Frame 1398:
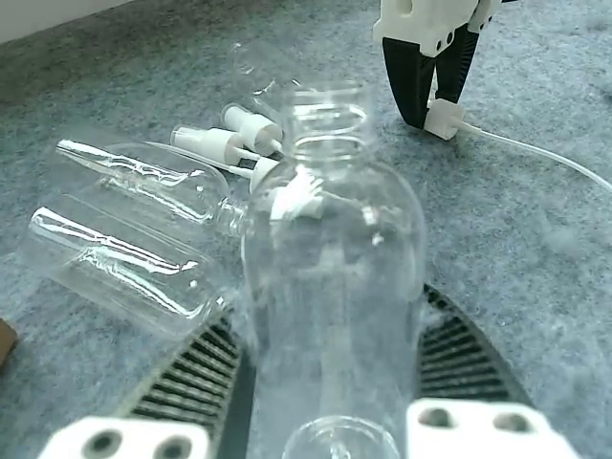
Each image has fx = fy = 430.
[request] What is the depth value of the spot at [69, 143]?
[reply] 11.4 in
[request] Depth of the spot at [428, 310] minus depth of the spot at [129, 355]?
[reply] -3.3 in
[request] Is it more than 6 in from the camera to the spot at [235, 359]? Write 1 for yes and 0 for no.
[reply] 0
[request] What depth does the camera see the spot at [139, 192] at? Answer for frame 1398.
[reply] 10.2 in
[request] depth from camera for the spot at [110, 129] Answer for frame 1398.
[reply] 11.7 in
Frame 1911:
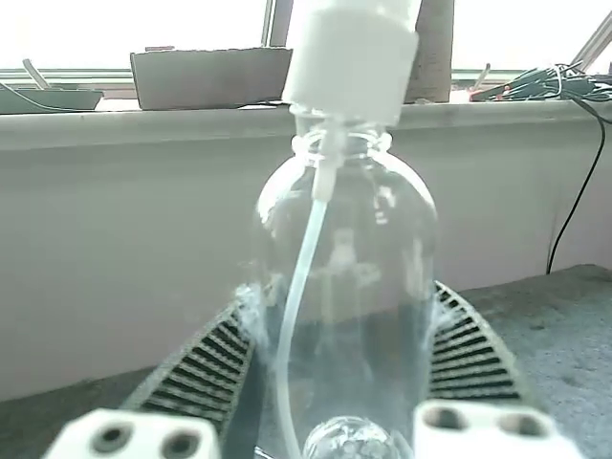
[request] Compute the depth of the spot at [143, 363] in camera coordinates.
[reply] 18.1 in
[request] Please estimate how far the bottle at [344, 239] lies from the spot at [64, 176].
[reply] 15.1 in
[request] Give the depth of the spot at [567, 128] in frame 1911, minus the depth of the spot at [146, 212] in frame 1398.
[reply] 14.5 in
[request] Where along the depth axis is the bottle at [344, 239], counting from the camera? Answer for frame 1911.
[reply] 3.9 in
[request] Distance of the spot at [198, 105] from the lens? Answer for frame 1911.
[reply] 16.1 in
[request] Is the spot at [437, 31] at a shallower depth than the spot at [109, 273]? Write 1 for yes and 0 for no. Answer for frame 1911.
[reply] 0
